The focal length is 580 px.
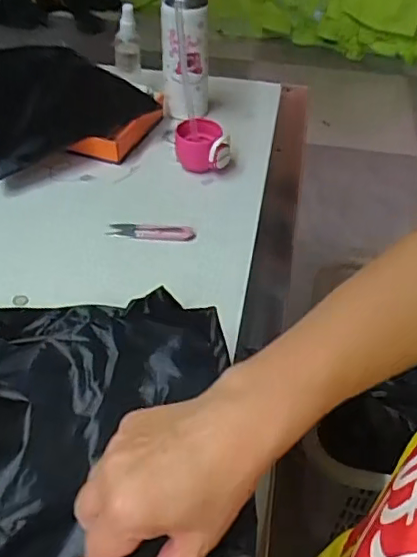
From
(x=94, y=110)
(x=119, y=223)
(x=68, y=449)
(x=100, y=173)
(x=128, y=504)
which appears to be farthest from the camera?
(x=94, y=110)

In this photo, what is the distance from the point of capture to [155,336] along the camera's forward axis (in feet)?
1.62

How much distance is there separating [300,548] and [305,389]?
0.95m

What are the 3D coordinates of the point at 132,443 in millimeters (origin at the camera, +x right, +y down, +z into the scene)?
(-40, 85, 296)

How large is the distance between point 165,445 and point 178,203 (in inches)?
19.88

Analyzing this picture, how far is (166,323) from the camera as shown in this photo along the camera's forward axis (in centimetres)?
50.4

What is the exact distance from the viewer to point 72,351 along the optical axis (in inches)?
18.83

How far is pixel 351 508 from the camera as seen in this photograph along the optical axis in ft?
3.64

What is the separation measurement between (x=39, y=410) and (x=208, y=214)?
0.37 meters

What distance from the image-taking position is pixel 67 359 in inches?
18.74

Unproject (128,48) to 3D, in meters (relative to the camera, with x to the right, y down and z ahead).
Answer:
(-0.127, -0.361, 0.947)

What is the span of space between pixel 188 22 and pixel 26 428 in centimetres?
61.8

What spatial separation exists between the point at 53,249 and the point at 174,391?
0.30 m

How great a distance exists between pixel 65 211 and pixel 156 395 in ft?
1.14

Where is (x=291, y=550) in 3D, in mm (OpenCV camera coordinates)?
(164, 535, 1109)

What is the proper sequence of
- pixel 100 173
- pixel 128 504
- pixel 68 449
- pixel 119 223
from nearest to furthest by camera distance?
pixel 128 504, pixel 68 449, pixel 119 223, pixel 100 173

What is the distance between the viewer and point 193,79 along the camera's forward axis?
88.1 cm

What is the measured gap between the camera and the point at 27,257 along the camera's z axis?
2.232 feet

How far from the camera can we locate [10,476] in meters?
0.45

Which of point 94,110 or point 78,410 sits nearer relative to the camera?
point 78,410

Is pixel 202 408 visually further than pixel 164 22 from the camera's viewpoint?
No

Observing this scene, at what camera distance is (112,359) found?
47.7cm
